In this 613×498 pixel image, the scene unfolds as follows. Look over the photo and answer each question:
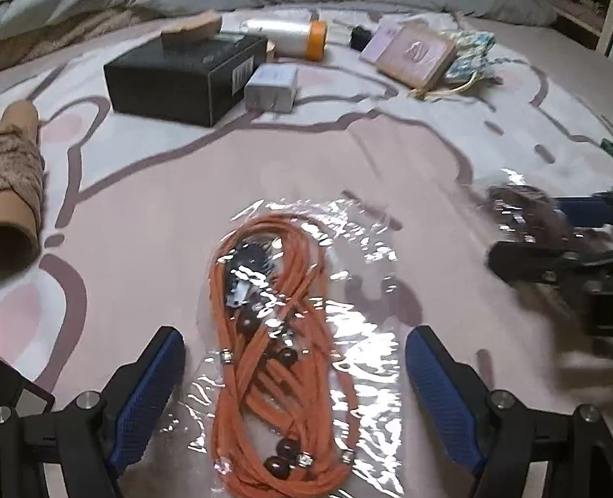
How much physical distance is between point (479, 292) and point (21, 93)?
1.506ft

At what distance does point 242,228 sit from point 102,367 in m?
0.084

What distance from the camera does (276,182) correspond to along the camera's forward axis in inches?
7.16

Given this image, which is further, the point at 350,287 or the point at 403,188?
the point at 403,188

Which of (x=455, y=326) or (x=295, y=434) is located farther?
(x=455, y=326)

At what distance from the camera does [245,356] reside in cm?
10.9

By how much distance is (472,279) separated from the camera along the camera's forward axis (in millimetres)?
145

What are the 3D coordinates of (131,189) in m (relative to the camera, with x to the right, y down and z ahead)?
(-0.102, -0.035, 0.175)

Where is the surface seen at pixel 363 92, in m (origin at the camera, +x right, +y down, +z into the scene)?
(0.050, -0.135, 0.266)

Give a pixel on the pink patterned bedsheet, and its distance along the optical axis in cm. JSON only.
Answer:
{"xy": [164, 174], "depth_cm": 18.3}

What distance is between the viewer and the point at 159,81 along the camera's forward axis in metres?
0.199

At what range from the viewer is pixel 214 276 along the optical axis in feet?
0.414

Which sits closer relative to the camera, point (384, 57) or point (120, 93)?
point (120, 93)

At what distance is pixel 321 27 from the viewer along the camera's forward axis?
0.284 m

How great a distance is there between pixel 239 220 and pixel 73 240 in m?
0.095

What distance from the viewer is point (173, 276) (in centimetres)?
14.0

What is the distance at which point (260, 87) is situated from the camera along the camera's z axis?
0.225 meters

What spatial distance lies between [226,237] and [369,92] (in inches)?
7.82
